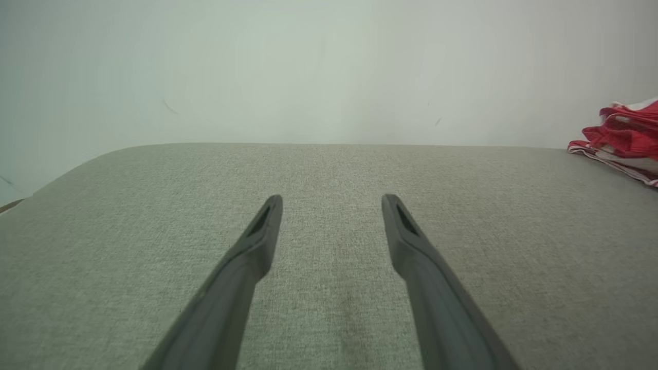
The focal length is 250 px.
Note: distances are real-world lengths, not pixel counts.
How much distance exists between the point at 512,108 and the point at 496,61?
10.9 centimetres

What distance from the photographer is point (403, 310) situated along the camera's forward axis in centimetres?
13.8

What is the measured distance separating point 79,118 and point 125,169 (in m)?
0.326

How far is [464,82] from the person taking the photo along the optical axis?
476mm

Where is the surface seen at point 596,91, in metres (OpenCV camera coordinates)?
(0.575, -0.186, 0.496)

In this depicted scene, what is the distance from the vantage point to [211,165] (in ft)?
0.933

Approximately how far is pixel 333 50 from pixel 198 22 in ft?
0.755

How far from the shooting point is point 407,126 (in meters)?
0.511

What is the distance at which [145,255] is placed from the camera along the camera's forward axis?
6.60 inches

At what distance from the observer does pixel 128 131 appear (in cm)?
48.1

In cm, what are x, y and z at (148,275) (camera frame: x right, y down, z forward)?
(-11.3, 6.2, 15.5)

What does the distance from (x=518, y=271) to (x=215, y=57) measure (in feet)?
1.647

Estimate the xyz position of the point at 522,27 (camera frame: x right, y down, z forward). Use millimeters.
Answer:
(356, -274, 432)

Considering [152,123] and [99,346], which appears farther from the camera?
[152,123]

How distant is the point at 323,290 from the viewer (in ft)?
0.485

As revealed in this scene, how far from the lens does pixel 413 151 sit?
0.340 meters

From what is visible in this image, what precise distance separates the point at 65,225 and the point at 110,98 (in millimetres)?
368

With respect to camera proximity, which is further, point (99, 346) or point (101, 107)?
point (101, 107)

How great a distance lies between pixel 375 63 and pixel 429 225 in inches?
13.89

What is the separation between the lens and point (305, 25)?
1.363ft

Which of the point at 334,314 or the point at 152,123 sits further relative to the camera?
the point at 152,123
